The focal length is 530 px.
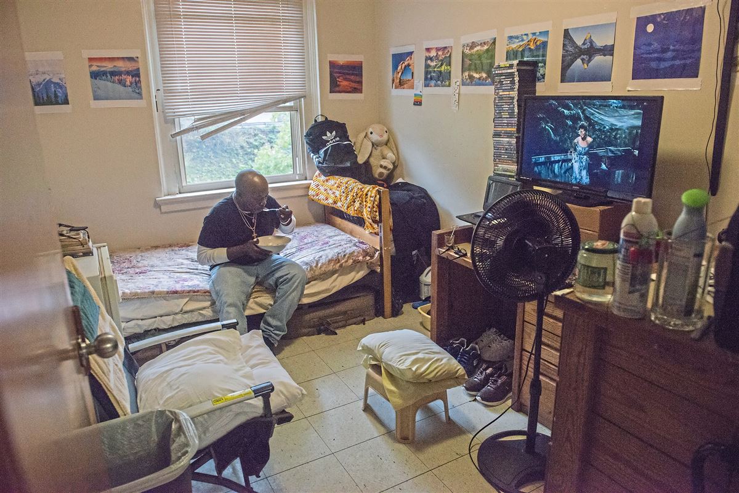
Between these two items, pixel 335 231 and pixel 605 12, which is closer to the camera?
pixel 605 12

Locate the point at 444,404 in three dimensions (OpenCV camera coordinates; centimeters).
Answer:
(33, 70, 234)

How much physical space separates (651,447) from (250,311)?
7.10ft

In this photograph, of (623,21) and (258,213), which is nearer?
(623,21)

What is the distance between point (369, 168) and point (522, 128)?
169 cm

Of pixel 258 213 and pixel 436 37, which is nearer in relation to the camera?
pixel 258 213

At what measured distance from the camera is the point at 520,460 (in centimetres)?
203

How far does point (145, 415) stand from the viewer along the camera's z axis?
1.47m

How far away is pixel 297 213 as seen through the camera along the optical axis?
4.18 meters

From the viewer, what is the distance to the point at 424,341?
7.70 feet

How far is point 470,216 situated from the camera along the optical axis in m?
2.88

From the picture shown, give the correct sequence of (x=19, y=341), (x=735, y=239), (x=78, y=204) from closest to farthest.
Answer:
(x=19, y=341) < (x=735, y=239) < (x=78, y=204)

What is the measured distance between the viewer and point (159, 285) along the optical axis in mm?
2852

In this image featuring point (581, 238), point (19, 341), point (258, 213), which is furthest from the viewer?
point (258, 213)

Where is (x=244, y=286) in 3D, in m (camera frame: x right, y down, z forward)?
(-0.68, 0.22, 2.88)

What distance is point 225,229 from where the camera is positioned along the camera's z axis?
2873 mm

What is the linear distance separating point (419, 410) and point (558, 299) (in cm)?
131

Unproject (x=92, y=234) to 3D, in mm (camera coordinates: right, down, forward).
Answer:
(-1869, -83, 3547)

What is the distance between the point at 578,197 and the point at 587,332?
3.70 ft

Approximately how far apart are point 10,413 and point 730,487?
4.18ft

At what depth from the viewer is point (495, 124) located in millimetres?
2889

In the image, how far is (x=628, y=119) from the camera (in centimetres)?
205

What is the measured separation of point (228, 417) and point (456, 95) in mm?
2490
